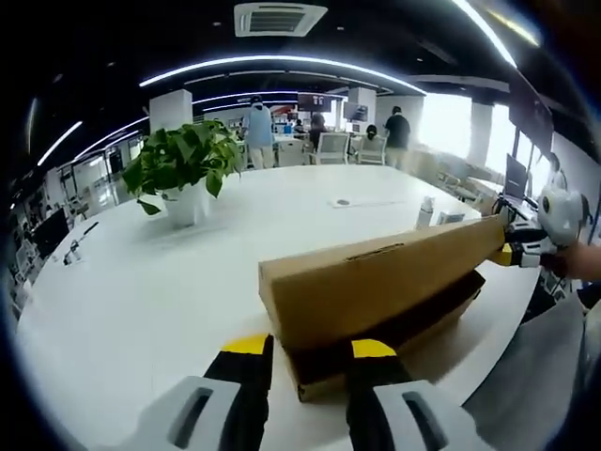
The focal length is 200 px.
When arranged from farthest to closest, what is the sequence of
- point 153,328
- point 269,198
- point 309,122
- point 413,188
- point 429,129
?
point 429,129 > point 309,122 > point 413,188 > point 269,198 > point 153,328

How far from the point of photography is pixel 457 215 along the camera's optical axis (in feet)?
1.53

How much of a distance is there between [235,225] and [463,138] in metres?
5.07

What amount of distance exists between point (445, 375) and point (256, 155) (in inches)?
115.24

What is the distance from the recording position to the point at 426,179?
153.39 inches

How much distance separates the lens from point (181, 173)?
0.38 metres

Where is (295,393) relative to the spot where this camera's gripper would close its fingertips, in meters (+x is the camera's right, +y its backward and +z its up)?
(-0.014, -0.058, -0.121)

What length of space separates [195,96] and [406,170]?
640.6 cm

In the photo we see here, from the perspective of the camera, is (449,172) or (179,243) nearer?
(179,243)

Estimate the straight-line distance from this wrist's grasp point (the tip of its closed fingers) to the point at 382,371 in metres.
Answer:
0.07

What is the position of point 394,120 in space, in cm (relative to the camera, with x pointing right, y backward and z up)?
(147.5, -270.7, 215.7)

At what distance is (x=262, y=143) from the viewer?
243.3 centimetres

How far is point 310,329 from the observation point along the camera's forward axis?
0.334 ft

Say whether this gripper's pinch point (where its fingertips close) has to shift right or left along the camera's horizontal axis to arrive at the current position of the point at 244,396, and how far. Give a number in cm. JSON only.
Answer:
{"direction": "left", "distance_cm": 1.9}

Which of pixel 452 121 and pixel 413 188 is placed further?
pixel 452 121

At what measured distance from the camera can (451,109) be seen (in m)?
2.98

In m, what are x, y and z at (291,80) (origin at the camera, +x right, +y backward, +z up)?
(-0.534, -4.272, 4.808)

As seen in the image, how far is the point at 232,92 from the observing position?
4.43 m

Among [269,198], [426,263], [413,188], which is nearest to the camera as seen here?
[426,263]

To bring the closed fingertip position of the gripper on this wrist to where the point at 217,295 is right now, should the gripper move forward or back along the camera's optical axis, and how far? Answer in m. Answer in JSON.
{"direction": "forward", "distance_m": 0.177}

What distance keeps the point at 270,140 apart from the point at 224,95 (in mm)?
4270

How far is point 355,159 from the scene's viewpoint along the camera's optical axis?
3163 mm

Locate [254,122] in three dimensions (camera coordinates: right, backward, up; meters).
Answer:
(-0.758, -2.237, 1.661)

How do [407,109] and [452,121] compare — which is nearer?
[452,121]

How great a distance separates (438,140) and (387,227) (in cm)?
502.2

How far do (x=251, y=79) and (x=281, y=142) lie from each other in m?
3.48

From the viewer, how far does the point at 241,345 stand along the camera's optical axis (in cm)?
8.7
